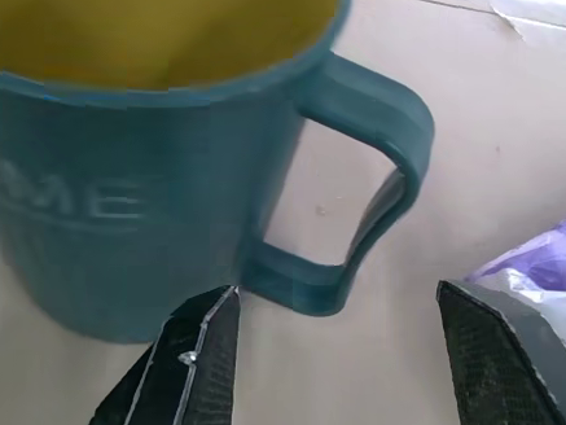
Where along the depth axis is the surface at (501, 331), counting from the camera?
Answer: 7.2 cm
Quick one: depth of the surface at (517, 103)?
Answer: 25.0 cm
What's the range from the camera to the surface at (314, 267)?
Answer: 15.7 cm
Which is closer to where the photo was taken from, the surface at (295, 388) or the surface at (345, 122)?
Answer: the surface at (345, 122)
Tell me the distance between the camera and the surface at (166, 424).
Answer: 5.9 cm
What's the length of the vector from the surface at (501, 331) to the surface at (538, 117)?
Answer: 20.7 cm
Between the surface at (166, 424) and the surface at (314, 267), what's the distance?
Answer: 10.0 cm
